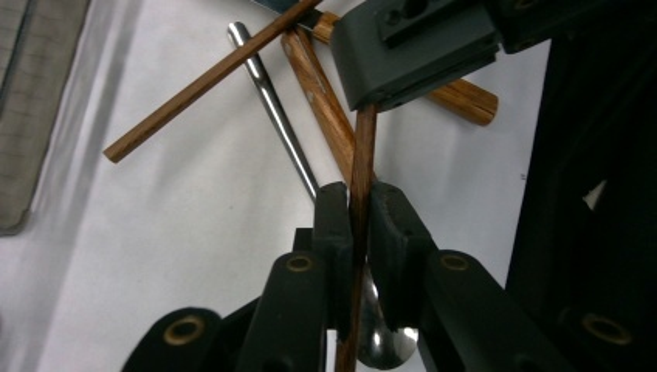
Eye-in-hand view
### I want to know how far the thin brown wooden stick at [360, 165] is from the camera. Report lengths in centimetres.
about 9.6 cm

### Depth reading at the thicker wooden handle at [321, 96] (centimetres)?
about 15.9 cm

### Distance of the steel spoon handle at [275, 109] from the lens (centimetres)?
about 17.2 cm

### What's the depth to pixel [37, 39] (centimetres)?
about 14.8 cm

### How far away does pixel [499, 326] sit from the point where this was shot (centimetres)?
about 5.3 cm

